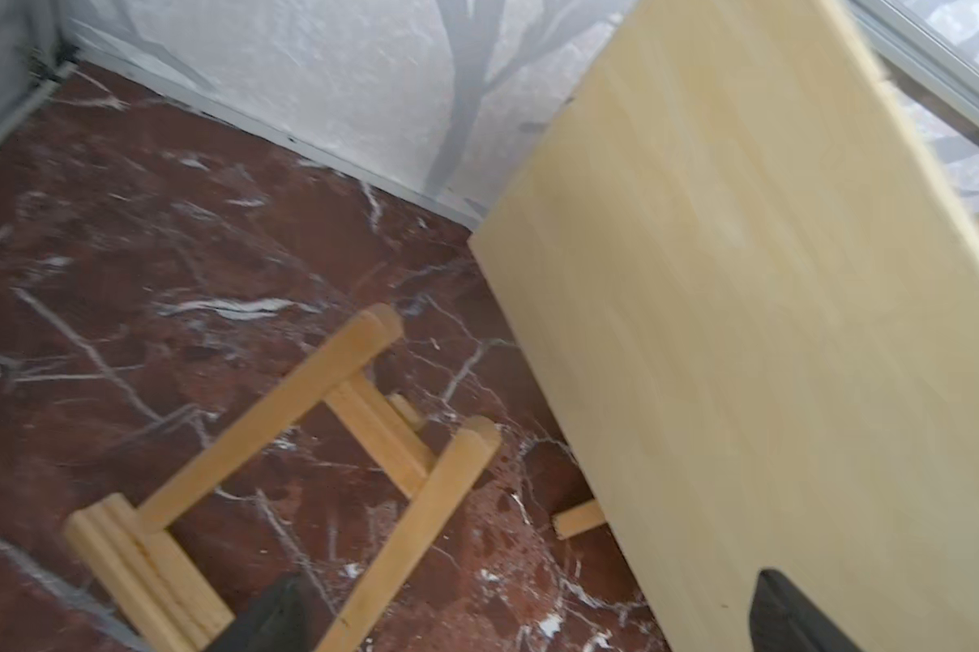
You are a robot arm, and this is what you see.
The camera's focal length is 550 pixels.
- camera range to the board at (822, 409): 22.2 cm.
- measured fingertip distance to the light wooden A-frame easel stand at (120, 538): 34.6 cm.
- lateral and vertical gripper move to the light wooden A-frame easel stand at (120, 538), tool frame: Left 24.3 cm / down 18.2 cm.
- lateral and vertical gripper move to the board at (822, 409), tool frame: Right 11.9 cm / down 5.2 cm.
